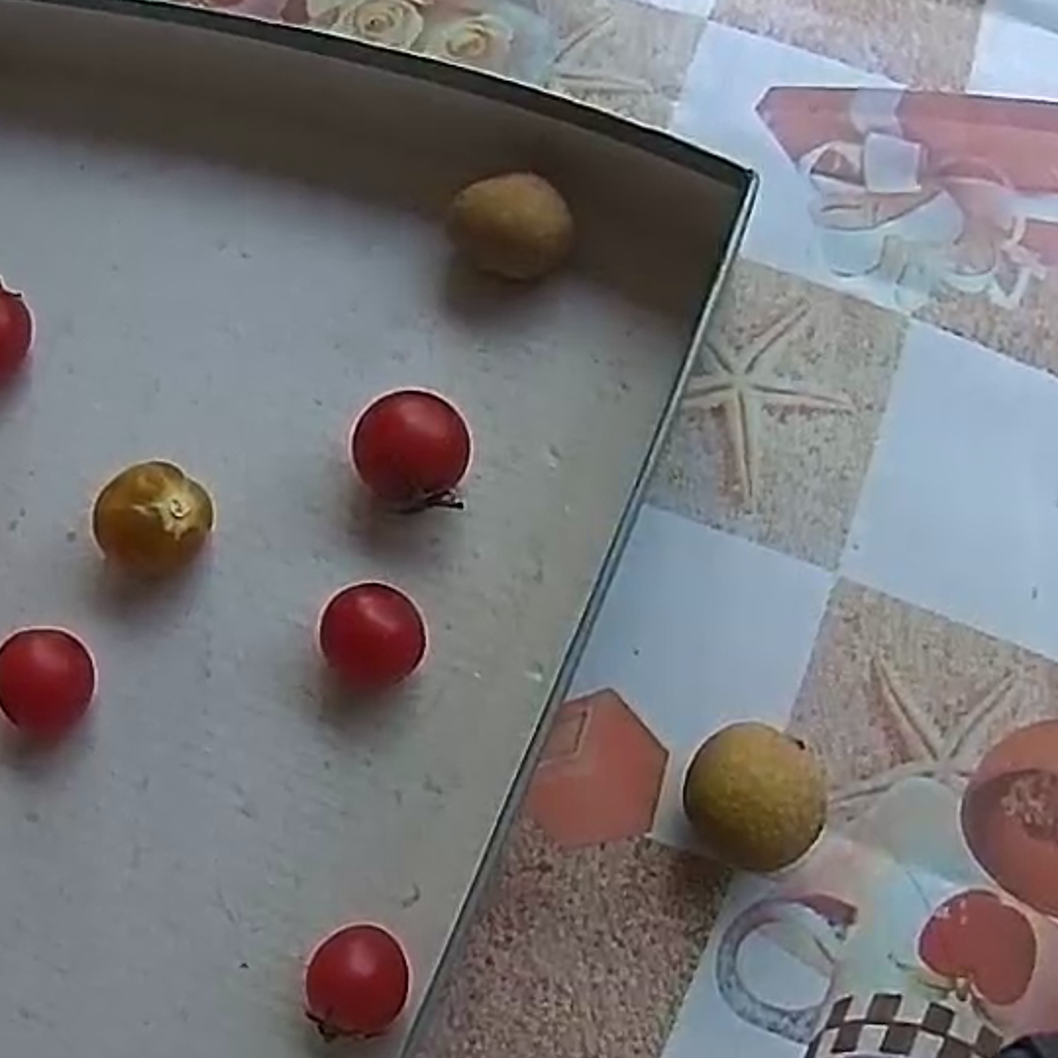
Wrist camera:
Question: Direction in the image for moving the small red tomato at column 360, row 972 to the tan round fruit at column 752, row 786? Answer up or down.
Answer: up

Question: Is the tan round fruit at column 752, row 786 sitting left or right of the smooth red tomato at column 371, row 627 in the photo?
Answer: right

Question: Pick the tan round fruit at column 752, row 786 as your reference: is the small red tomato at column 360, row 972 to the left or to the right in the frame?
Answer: left

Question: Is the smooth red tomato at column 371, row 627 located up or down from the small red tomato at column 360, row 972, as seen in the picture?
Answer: up

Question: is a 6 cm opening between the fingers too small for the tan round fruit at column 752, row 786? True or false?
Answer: false

